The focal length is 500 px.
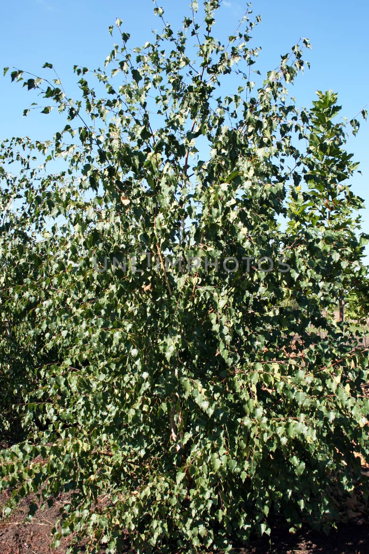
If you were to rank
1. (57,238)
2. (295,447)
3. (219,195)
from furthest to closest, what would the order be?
(57,238)
(295,447)
(219,195)

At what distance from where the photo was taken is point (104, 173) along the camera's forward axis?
3105mm

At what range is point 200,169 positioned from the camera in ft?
10.5

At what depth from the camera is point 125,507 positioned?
10.7 ft

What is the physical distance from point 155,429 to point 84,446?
1.65 feet

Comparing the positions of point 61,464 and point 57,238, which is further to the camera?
point 57,238

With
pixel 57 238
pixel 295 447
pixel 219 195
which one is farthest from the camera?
pixel 57 238

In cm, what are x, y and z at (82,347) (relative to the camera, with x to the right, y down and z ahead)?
(-75, 51, 366)

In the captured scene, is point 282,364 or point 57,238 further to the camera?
point 57,238

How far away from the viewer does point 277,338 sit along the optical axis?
3233 millimetres

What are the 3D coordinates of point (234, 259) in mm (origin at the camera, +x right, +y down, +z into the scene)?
(312, -108, 3112)

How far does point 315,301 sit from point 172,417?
4.44ft

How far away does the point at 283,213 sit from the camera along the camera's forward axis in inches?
128

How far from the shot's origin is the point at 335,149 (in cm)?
708

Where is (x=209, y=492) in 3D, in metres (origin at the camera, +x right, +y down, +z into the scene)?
(0.15, 1.34, 3.13)

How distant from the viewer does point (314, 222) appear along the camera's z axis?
657cm

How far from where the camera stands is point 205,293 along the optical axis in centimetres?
299

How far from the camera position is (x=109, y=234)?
3.12 meters

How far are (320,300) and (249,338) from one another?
540 mm

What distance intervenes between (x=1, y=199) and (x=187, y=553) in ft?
16.1

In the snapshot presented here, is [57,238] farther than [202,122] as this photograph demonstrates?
Yes

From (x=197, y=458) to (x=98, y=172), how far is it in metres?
1.89

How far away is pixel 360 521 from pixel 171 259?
9.19 ft
